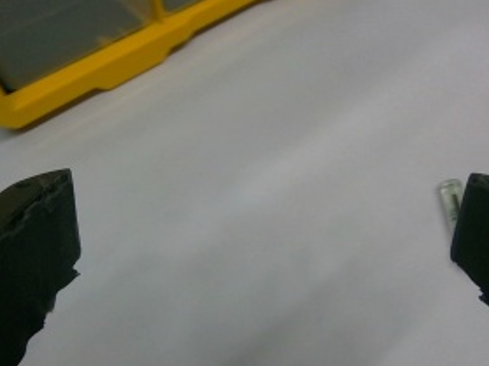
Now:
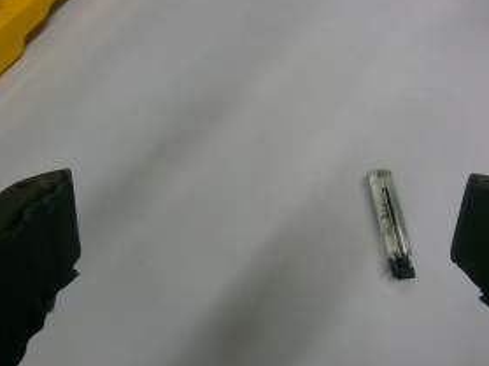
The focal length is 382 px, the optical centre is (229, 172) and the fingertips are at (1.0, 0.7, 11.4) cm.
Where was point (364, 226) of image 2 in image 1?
[434, 227]
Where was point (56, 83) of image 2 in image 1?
[186, 84]
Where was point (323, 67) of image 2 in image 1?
[405, 104]
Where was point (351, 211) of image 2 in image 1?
[423, 213]
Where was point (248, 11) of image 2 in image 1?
[346, 59]
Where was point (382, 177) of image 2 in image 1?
[453, 186]
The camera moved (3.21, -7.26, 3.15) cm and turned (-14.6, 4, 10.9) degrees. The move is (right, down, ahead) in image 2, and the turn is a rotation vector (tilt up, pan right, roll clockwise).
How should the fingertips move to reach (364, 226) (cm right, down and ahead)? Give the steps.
In image 1: (434, 227)
Lens distortion: small
With the camera's turn undone = (434, 227) rotated by (14.6, -4, -10.9) degrees = (400, 93)
Shift in y = 93 - 226 = -133 px
Pixels from centre = 93 - 172 = -79 px
Depth = (focal length * move down - pixels from centre * move ahead) / shift = (382 * (-7.26) - (-79) * 3.15) / (-133) = (-2773.32 - (-248.85)) / (-133) = -2524.47 / (-133) = 19.0 cm
Right of the camera = (x - centre x) * depth / focal length = (364 - 229) * 19.0 / 382 = 6.7 cm
Down from the camera = (y - centre y) * depth / focal length = (226 - 172) * 19.0 / 382 = 2.7 cm
Offset = (right, down, depth) - fingertips = (6.7, 2.7, 19.0) - (1.0, 0.7, 11.4) = (5.7, 2.0, 7.6) cm
Would the fingertips close on that exact spot? no
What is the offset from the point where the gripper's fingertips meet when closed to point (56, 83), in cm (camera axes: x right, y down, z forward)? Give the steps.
In image 1: (186, 84)
Lens distortion: small
With the camera's turn undone = (186, 84) rotated by (14.6, -4, -10.9) degrees = (126, -15)
Shift in y = -15 - 83 = -98 px
Pixels from centre = -15 - 172 = -187 px
Depth = (focal length * move down - pixels from centre * move ahead) / shift = (382 * (-7.26) - (-187) * 3.15) / (-98) = (-2773.32 - (-589.05)) / (-98) = -2184.27 / (-98) = 22.3 cm
Right of the camera = (x - centre x) * depth / focal length = (56 - 229) * 22.3 / 382 = -10.1 cm
Down from the camera = (y - centre y) * depth / focal length = (83 - 172) * 22.3 / 382 = -5.2 cm
Offset = (right, down, depth) - fingertips = (-10.1, -5.2, 22.3) - (1.0, 0.7, 11.4) = (-11.1, -5.9, 10.9) cm
Would the fingertips close on that exact spot? no
